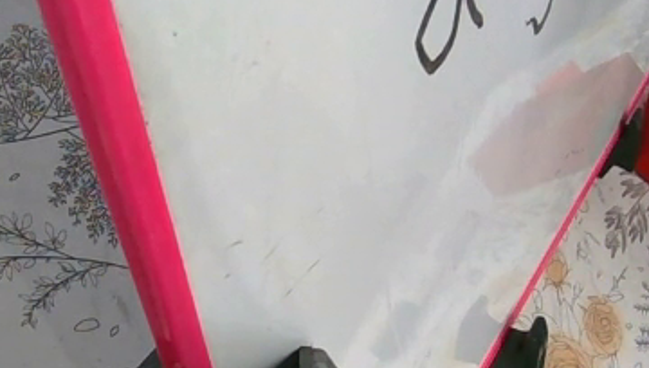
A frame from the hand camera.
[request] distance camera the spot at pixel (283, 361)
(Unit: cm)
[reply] Depth: 13.7cm.
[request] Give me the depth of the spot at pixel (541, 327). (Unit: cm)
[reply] Somewhere near 30.9cm.
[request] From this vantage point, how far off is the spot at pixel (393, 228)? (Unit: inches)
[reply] Roughly 6.6in.
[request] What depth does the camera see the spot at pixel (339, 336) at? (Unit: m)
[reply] Somewhere near 0.158m.
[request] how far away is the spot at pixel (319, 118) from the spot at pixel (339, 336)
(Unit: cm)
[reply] About 5.4cm.
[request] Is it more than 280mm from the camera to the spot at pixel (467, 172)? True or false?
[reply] false
